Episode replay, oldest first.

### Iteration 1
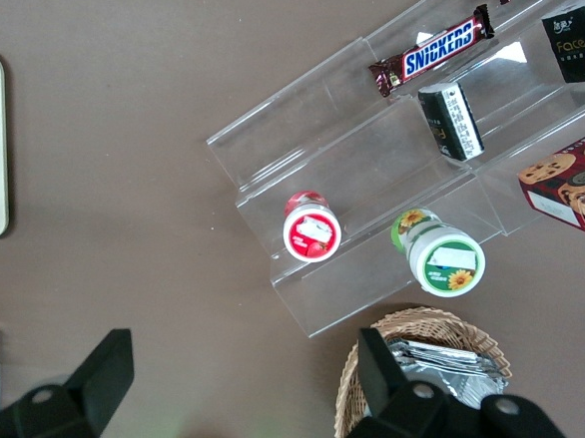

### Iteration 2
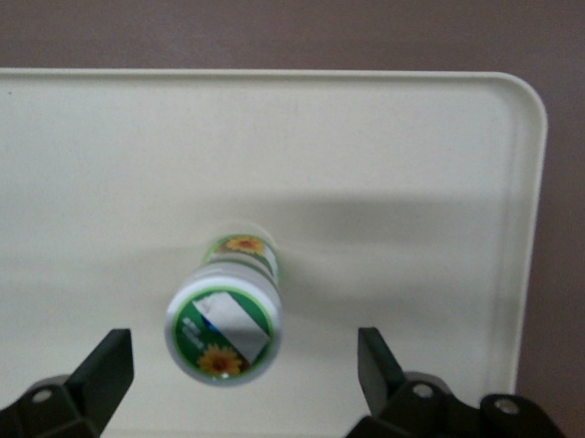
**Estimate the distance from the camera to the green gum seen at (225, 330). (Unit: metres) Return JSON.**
{"value_m": 0.145}

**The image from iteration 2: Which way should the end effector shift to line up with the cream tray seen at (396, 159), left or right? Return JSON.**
{"value": "right"}

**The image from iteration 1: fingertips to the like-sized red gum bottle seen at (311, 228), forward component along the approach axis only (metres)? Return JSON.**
{"value_m": 0.206}

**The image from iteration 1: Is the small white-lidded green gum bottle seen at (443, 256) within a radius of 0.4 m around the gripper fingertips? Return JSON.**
{"value": true}

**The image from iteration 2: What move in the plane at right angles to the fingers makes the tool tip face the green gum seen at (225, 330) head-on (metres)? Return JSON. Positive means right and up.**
{"right_m": -0.008, "up_m": 0.005}

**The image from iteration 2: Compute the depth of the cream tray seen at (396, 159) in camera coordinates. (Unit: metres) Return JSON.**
{"value_m": 0.246}

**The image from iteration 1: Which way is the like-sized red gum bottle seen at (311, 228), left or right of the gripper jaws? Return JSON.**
{"value": "right"}

